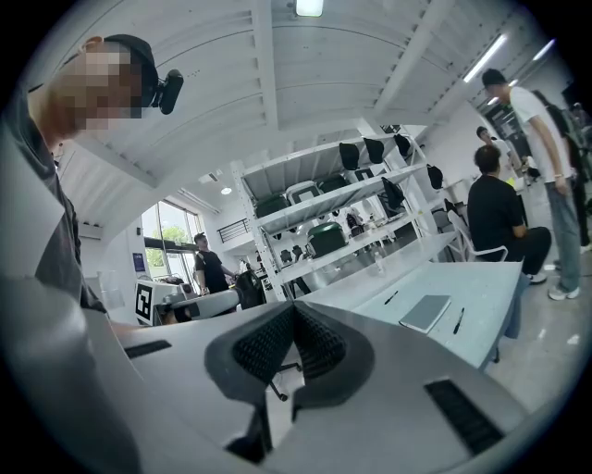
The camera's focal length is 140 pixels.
measured depth of the spot at (426,226) (metres) = 1.51
the spot at (187,218) depth (metres) = 5.22
the spot at (197,171) depth (metres) = 1.65
the spot at (310,108) to the spot at (326,247) straight line (metres) = 1.99
distance from the spot at (181,242) to the spot at (187,218) (metres) = 1.44
depth reading for the spot at (181,242) (metres) = 4.34
the spot at (326,247) or the spot at (310,108) farther away = spot at (310,108)
viewer distance to the spot at (329,243) (metres) = 1.08
